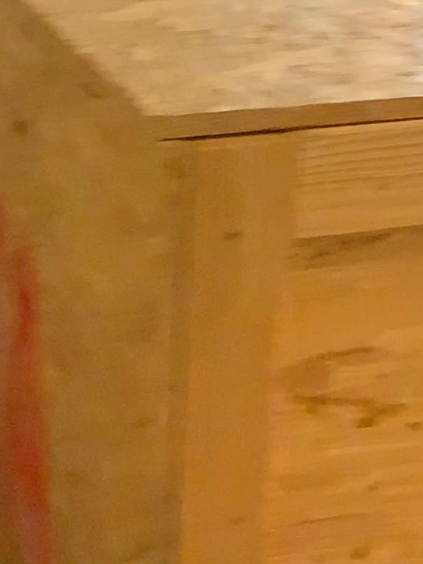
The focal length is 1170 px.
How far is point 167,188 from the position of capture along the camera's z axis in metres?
0.62

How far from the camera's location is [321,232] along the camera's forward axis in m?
0.67

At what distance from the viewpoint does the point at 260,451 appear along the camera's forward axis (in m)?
0.73

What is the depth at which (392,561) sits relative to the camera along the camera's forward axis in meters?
0.82

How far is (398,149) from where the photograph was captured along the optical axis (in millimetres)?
651

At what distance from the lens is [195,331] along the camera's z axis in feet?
2.13

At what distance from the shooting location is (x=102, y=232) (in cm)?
70

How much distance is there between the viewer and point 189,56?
2.33 feet

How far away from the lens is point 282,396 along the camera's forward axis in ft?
2.36
